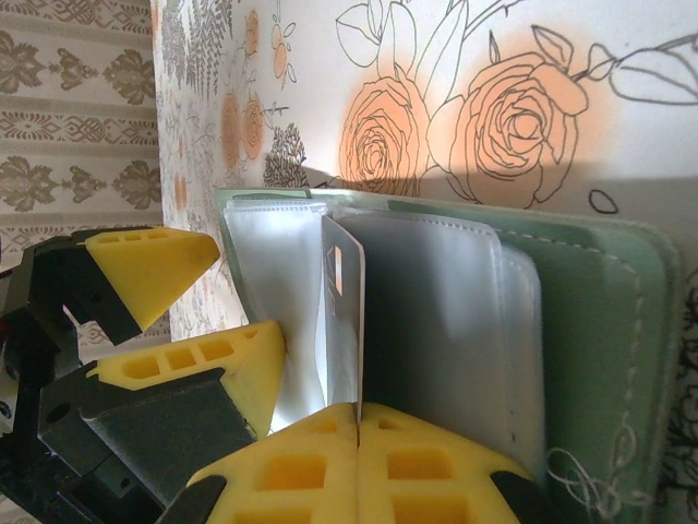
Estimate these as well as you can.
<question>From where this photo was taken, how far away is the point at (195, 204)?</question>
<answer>Somewhere near 336 mm.</answer>
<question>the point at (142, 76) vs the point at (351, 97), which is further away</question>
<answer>That would be the point at (142, 76).</answer>
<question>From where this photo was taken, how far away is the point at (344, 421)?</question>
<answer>Its depth is about 80 mm.</answer>
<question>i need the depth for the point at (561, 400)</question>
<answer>Roughly 70 mm from the viewpoint.</answer>
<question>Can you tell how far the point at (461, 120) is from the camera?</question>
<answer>It's roughly 81 mm from the lens.</answer>
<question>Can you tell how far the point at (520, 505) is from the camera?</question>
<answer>The camera is 56 mm from the point at (520, 505).</answer>
